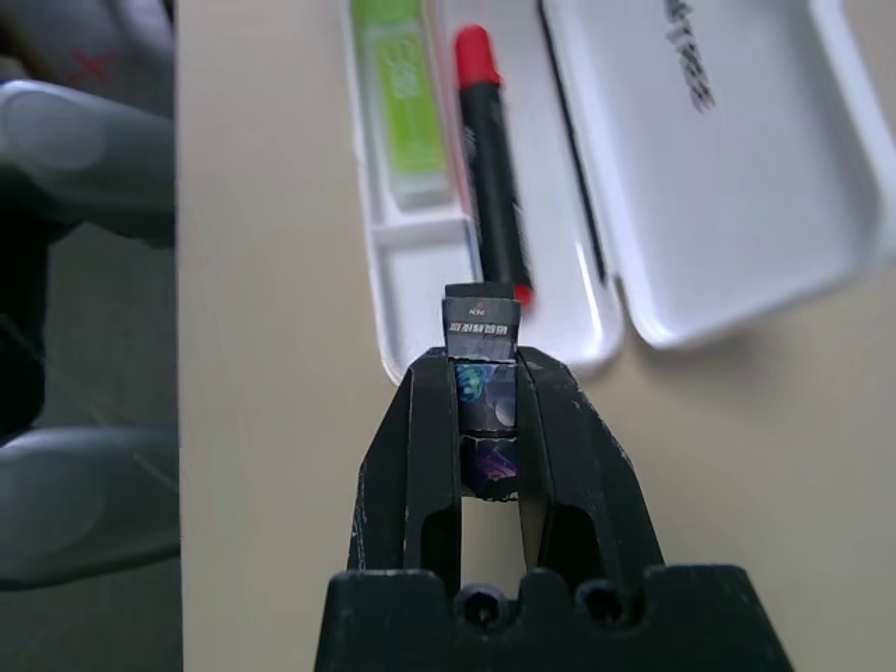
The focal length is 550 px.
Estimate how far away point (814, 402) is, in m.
0.201
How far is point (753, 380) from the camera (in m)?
0.203
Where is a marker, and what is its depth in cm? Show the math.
Pixel: (501, 251)
Endpoints: (469, 171), (511, 165)
Span in pixels = sqrt((511 - 469)^2 + (171 - 165)^2) = 42 px
Physical span: about 1.6 cm
Distance = focal length * physical span / span in pixels = 550 * 1.6 / 42 = 21.0 cm
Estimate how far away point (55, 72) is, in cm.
118.2
